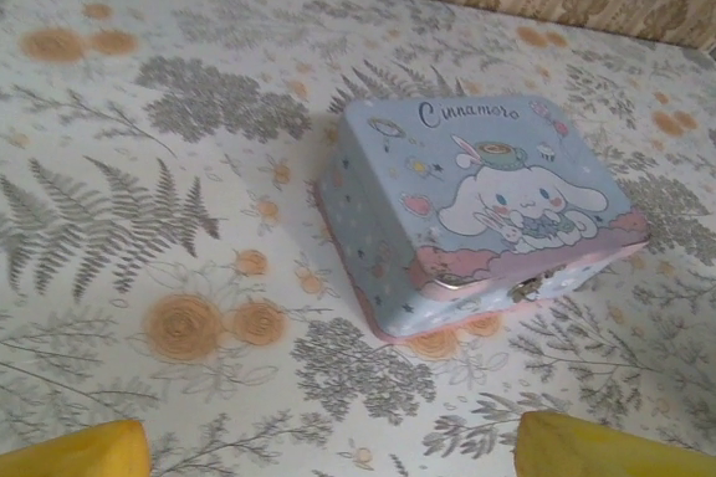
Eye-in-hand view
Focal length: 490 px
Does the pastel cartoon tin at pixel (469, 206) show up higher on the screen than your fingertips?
yes
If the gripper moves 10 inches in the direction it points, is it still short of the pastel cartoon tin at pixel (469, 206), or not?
no
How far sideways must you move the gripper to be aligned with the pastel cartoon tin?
3.0 inches to the right
